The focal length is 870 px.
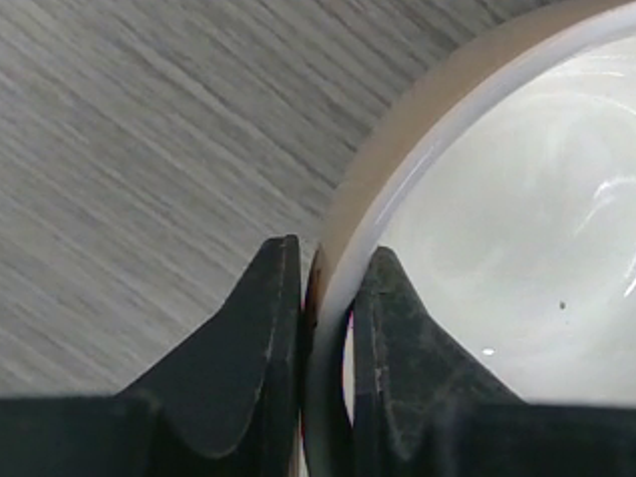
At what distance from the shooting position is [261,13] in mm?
178

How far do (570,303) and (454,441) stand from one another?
159mm

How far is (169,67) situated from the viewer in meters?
0.18

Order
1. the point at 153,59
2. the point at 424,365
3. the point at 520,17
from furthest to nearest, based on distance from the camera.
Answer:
the point at 153,59
the point at 520,17
the point at 424,365

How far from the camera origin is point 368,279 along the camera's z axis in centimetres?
12.5

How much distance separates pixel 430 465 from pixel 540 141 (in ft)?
0.47

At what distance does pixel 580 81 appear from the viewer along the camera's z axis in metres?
0.17

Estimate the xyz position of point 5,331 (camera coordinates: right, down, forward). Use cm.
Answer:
(-7.4, 2.2, 20.9)

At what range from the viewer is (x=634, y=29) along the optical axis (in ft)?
0.36

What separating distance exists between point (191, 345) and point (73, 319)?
0.12 meters

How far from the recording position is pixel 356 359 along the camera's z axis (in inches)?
3.83

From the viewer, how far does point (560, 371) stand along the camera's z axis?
19.2 centimetres

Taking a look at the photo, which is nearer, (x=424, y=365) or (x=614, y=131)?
(x=424, y=365)

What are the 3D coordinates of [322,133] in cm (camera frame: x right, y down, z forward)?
(0.1, -2.3, 18.6)

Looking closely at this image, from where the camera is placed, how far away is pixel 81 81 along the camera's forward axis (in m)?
0.19

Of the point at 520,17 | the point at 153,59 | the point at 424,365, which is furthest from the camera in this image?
the point at 153,59

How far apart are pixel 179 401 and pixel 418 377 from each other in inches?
0.95

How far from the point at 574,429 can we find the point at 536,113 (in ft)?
0.48

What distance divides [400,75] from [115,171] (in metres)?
0.07

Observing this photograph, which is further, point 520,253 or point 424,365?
point 520,253

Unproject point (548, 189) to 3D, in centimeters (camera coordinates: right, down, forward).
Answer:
(4.8, -1.0, 17.9)

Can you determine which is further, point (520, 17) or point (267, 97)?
point (267, 97)

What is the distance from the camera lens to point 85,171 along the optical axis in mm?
193
